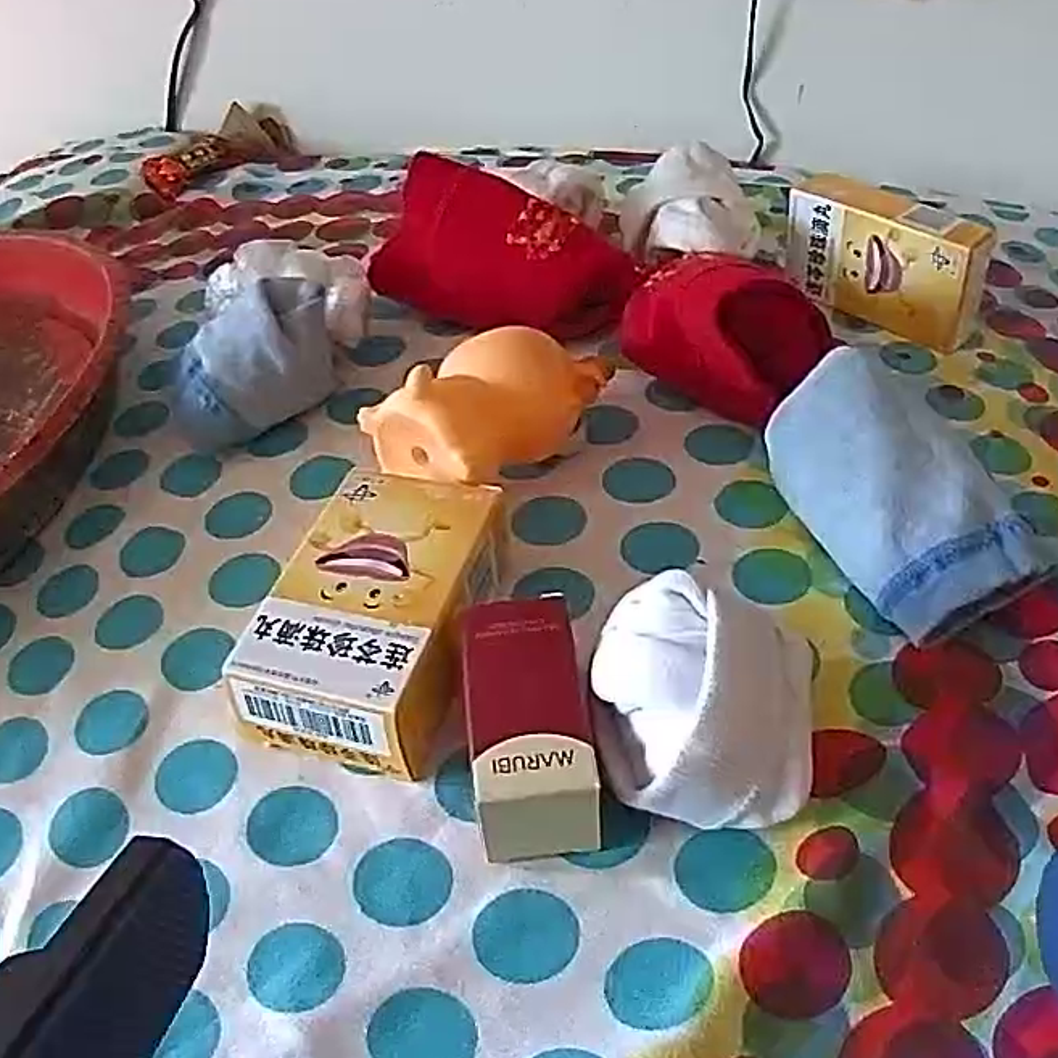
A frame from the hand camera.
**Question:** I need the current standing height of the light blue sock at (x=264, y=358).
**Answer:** Approx. 4.5cm.

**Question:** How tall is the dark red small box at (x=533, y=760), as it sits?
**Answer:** Approx. 2.8cm.

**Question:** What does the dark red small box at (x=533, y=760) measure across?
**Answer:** Approx. 2.8cm.

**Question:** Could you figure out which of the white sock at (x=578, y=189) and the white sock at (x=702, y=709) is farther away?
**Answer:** The white sock at (x=578, y=189).

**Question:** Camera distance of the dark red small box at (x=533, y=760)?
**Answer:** Approx. 21.9cm.

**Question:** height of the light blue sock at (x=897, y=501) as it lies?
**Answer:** Approx. 4.0cm.

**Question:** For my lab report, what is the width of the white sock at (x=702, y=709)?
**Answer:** Approx. 5.0cm.

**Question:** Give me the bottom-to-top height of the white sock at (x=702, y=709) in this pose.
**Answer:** Approx. 4.6cm.

